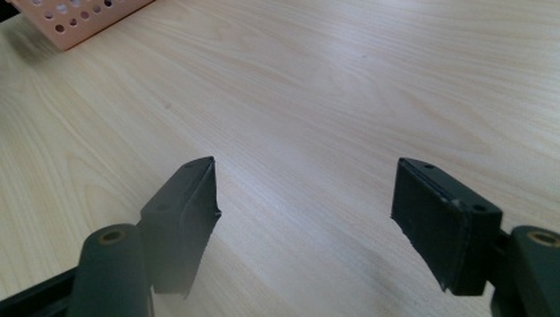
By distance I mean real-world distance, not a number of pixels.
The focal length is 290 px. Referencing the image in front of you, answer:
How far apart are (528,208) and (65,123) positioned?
32.6 centimetres

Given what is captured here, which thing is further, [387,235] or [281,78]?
[281,78]

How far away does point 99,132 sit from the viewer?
0.749ft

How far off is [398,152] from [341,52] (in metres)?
0.108

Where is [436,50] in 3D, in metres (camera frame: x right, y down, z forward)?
(0.119, -0.081, 0.216)

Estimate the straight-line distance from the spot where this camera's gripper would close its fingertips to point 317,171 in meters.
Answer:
0.060

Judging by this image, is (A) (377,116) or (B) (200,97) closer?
(A) (377,116)

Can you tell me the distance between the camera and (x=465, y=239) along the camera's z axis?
0.220ft

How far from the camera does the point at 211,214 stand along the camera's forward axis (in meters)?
0.099

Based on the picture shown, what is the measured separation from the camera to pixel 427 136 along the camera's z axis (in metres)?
0.172

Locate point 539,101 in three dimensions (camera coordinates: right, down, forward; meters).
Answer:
(0.157, -0.035, 0.173)

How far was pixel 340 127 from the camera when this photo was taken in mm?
188

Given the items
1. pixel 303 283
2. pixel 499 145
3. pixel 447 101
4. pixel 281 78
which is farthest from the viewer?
pixel 281 78

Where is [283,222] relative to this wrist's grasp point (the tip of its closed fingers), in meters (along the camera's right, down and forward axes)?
(-0.007, 0.028, 0.043)

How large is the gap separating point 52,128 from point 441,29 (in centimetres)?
33.5

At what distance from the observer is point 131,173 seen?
0.195 m

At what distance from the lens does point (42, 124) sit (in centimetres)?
25.0

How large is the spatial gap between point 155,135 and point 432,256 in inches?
7.73

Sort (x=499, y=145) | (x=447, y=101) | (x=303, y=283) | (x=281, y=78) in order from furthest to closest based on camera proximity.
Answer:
1. (x=281, y=78)
2. (x=447, y=101)
3. (x=499, y=145)
4. (x=303, y=283)

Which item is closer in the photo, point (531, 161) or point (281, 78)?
point (531, 161)

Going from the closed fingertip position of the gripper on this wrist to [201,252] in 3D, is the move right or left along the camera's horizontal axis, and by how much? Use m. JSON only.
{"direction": "left", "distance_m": 0.032}

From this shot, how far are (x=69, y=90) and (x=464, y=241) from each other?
33.4 centimetres

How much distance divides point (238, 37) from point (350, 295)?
0.243 meters

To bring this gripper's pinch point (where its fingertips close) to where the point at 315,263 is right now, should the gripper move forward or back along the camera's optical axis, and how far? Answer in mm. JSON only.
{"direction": "forward", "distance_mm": 27}

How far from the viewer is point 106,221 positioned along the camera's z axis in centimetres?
17.5

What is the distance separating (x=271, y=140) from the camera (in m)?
0.191

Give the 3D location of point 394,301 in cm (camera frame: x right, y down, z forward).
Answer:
(5.0, 6.2, 12.4)
